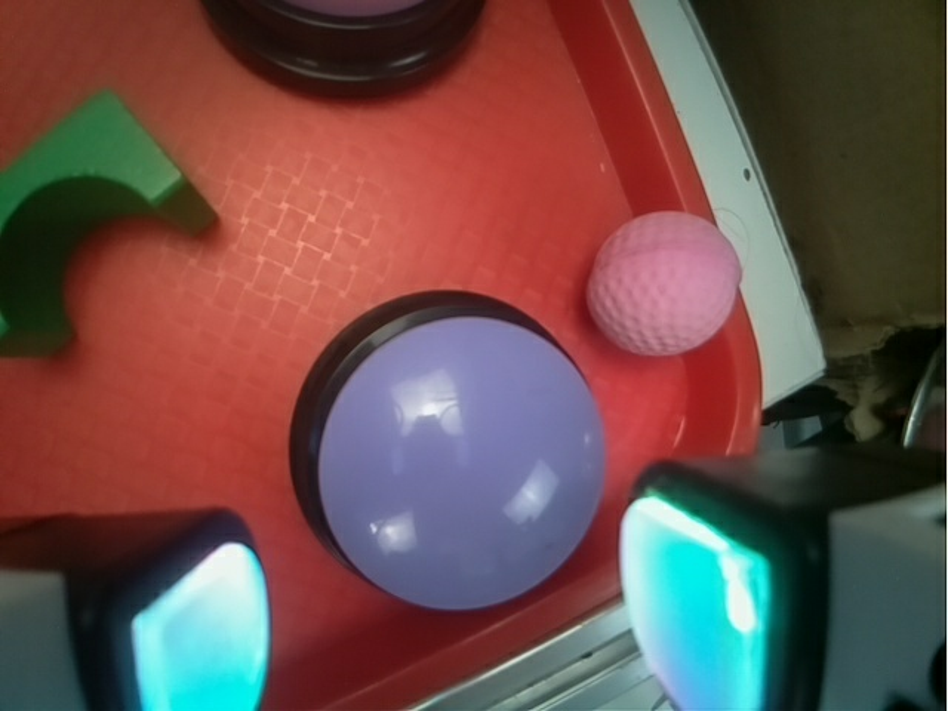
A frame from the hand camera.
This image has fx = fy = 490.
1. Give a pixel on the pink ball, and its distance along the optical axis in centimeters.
column 667, row 283, 12.4cm
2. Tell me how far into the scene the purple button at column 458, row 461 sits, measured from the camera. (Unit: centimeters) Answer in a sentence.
The distance between the lens and the purple button at column 458, row 461 is 11.0cm.
